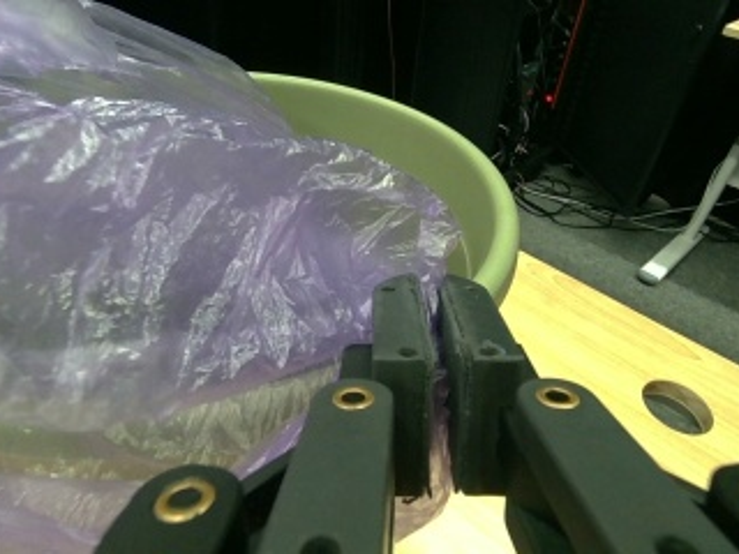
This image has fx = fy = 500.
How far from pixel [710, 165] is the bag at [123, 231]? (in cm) 202 cm
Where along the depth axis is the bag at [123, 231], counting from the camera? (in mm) 131 mm
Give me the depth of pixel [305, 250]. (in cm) 13 cm
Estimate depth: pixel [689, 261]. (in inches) 66 in
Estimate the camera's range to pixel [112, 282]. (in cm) 12 cm
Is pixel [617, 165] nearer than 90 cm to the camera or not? No
